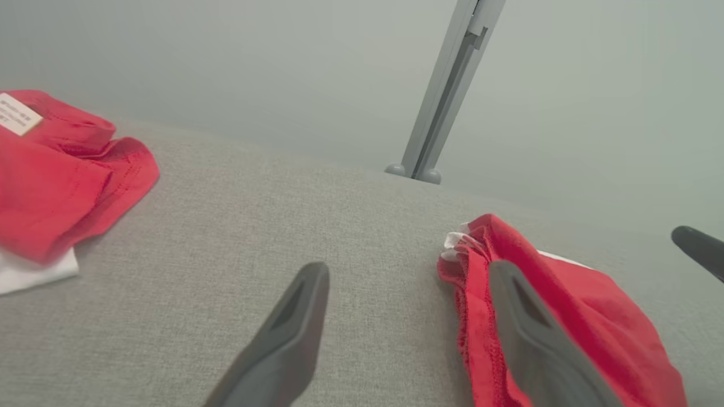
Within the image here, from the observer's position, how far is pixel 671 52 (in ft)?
2.214

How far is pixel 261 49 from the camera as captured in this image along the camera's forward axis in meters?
0.639

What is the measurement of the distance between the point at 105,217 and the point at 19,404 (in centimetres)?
11.7

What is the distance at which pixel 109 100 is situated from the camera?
66.3 cm

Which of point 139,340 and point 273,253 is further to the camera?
point 273,253

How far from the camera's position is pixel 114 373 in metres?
0.180

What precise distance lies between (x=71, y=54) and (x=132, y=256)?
1.749 ft

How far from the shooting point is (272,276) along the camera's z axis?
9.81 inches

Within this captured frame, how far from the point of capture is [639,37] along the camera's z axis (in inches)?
26.02

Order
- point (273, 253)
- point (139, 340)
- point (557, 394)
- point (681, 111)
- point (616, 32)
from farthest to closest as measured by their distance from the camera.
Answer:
point (681, 111) > point (616, 32) > point (273, 253) > point (139, 340) > point (557, 394)

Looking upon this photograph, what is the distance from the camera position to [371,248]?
0.980 feet

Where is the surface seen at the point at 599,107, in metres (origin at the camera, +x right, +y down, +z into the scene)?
(0.449, -0.185, 0.726)

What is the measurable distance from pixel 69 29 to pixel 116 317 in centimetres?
57.1

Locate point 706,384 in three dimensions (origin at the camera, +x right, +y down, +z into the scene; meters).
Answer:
(0.273, 0.143, 0.268)

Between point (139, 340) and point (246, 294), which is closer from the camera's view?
point (139, 340)

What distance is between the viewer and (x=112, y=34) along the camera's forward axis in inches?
24.28

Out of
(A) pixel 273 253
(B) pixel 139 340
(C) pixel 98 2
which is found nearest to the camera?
(B) pixel 139 340

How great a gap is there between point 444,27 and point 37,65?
1.930 feet

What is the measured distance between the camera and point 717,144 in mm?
774

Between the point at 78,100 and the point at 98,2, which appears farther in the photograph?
the point at 78,100

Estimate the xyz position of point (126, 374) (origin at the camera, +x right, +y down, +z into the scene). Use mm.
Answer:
(-103, 75, 181)

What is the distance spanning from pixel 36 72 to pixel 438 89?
59.3 centimetres

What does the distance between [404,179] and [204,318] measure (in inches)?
11.03
